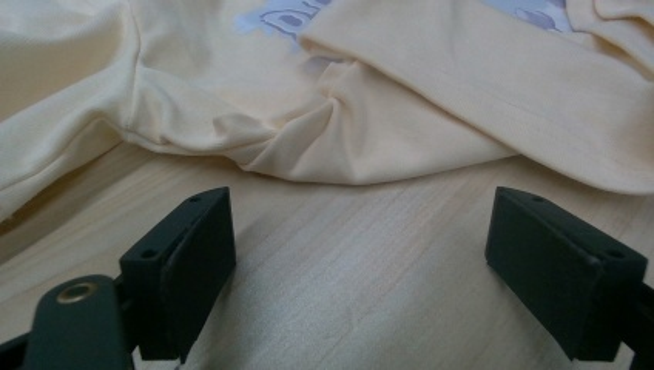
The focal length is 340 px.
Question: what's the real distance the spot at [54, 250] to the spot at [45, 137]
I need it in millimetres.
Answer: Roughly 35 millimetres in a straight line.

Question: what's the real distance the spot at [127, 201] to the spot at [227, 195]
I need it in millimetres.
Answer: Roughly 50 millimetres in a straight line.

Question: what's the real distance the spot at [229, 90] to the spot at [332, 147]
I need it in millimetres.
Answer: Roughly 59 millimetres in a straight line.

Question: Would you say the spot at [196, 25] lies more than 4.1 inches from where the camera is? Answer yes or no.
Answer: Yes

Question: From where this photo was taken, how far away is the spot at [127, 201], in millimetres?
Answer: 112 millimetres or so.

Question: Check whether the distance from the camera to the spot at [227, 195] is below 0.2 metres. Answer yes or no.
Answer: Yes

